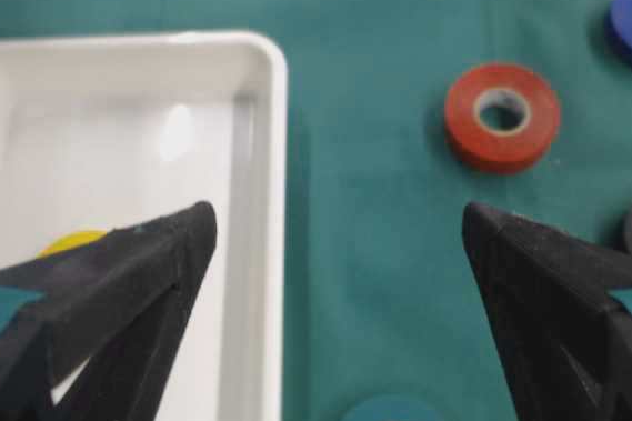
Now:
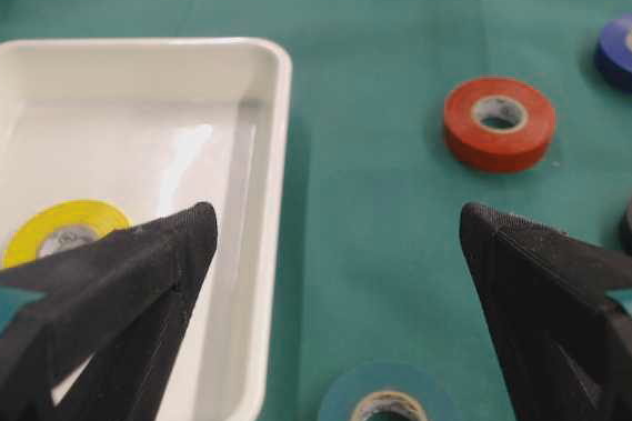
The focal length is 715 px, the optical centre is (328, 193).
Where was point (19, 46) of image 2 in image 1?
[3, 49]
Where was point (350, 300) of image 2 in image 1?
[354, 323]
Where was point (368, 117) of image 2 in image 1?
[367, 109]
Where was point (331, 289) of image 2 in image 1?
[336, 311]
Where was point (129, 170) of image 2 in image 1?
[130, 181]
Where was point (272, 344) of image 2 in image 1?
[282, 372]
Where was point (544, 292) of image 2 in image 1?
on the gripper
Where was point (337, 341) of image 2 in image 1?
[342, 367]
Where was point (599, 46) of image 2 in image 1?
[609, 18]
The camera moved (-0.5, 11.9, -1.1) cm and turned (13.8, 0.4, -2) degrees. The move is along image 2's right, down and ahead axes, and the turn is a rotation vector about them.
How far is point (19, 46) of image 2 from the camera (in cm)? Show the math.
In image 1: (3, 49)
Lens distortion: small
Without the rotation = (3, 49) rotated by (-13.8, -0.4, 2) degrees = (6, 212)
Parallax in y = 212 − 46 = 166 px
Pixels from centre = 212 − 193 = 19 px
Depth = (focal length × move down − pixels from centre × move ahead) ÷ parallax = (715 × 11.9 − 19 × (-1.1)) ÷ 166 = (8508.5 − (-20.9)) ÷ 166 = 8529.4 ÷ 166 = 51.4 cm
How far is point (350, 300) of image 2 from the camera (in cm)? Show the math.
In image 1: (354, 323)
Lens distortion: small
Without the rotation = (354, 323) rotated by (-13.8, -0.4, 2) degrees = (343, 514)
Parallax in y = 514 − 300 = 214 px
Pixels from centre = 514 − 193 = 321 px
Depth = (focal length × move down − pixels from centre × move ahead) ÷ parallax = (715 × 11.9 − 321 × (-1.1)) ÷ 214 = (8508.5 − (-353.1)) ÷ 214 = 8861.6 ÷ 214 = 41.4 cm
